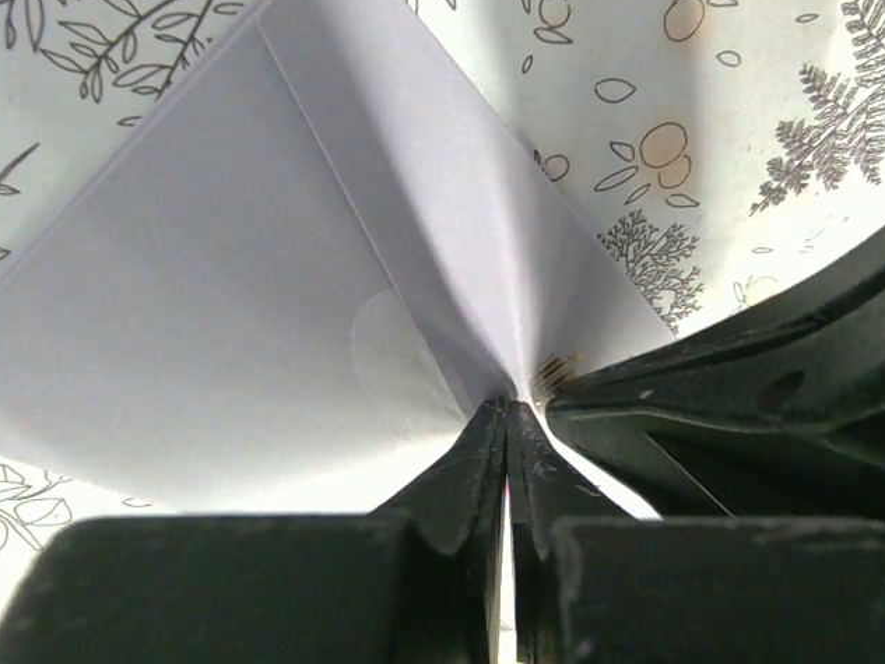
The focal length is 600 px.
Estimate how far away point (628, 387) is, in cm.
12.2
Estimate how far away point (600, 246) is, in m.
0.133
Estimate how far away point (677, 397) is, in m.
0.105
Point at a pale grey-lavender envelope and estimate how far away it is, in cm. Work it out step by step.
Position in the image: (192, 359)
Edges: (79, 477), (509, 134)
Apparent size = sqrt((509 - 79)^2 + (477 - 134)^2) = 550 px
Physical size ≈ 10.9 cm
Distance from the camera = focal length * physical size / apparent size = 600 * 10.9 / 550 = 11.9 cm
